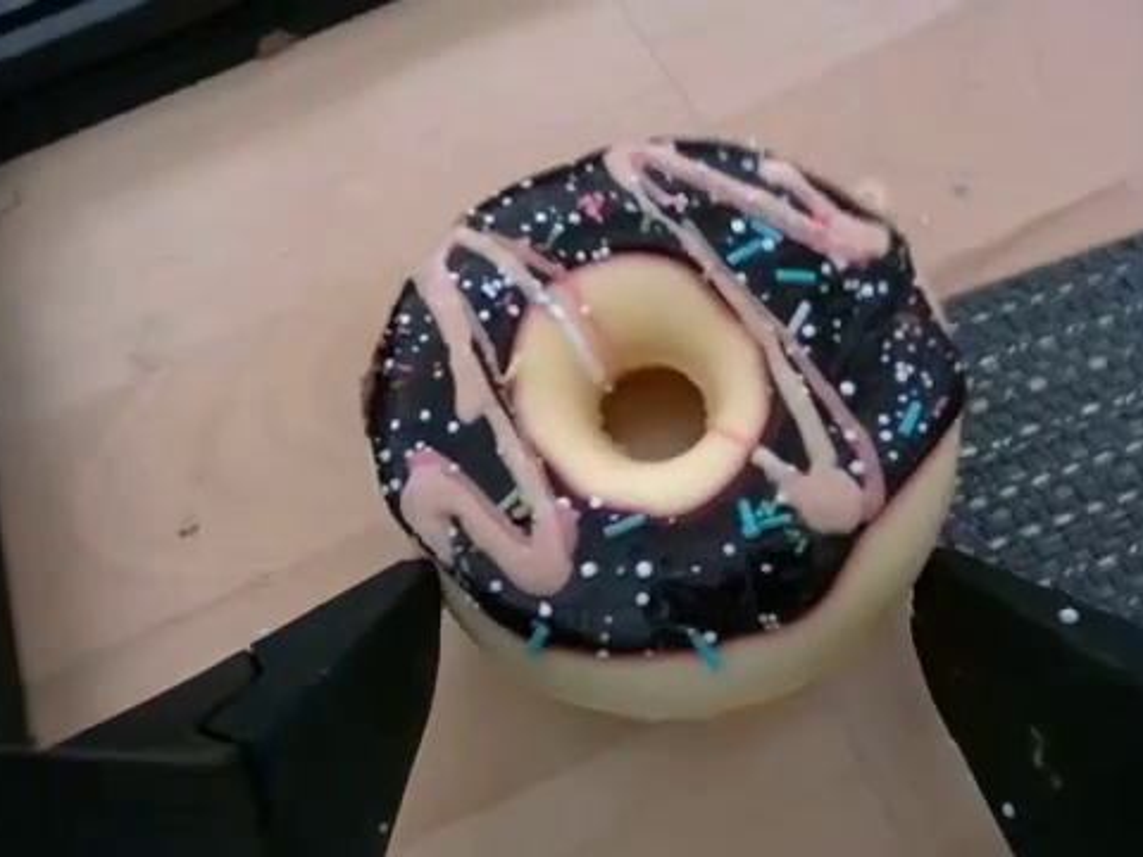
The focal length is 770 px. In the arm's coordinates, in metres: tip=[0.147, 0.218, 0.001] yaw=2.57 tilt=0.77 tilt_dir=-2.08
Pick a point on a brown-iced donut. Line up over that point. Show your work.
Brown-iced donut: pixel (665, 429)
Where the gripper would land: (670, 571)
Offset right in the image ~ 0.000 m
Offset up in the image ~ 0.015 m
Image right, in the arm's axes = (cos(yaw), sin(yaw)) = (cos(2.57), sin(2.57)) = (-0.841, 0.541)
Image up, in the arm's axes = (-sin(yaw), cos(yaw)) = (-0.541, -0.841)
Move = offset right * image right + offset up * image up = 0.000 * (-0.841, 0.541) + 0.015 * (-0.541, -0.841) = (-0.008, -0.013) m
New position = tip + move = (0.147, 0.218) + (-0.008, -0.013) = (0.139, 0.205) m
Distance to move = sqrt((-0.008)**2 + (-0.013)**2) = 0.015 m
Lined up before moving (within 0.02 m)? 0.015 < 0.02, so yes
